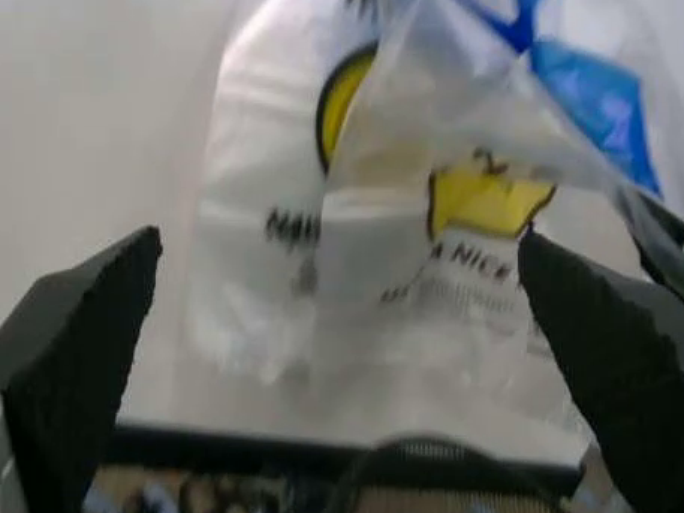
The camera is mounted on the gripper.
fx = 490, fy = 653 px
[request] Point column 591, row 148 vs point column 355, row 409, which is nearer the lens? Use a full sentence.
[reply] When point column 591, row 148 and point column 355, row 409 are compared by distance to the camera, the closer is point column 591, row 148.
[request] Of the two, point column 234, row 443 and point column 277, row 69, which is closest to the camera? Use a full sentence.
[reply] Comparing point column 234, row 443 with point column 277, row 69, the nearer to the camera is point column 277, row 69.
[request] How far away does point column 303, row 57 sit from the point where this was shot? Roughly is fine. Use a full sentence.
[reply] Point column 303, row 57 sits 392 millimeters from the camera.
